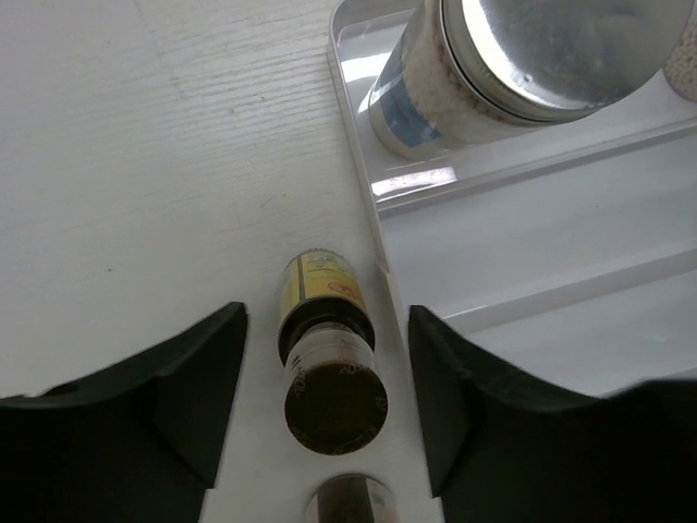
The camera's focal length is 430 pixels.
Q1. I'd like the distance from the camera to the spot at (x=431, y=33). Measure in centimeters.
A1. I'd say 11.6 cm.

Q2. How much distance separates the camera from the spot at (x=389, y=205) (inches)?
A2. Around 9.9 in.

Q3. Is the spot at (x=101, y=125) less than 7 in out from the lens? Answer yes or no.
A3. No.

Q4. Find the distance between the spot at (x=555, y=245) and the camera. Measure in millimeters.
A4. 264 mm.

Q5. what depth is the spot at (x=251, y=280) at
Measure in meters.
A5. Around 0.258 m.

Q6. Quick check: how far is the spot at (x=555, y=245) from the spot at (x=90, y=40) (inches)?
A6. Around 11.5 in, point to point.

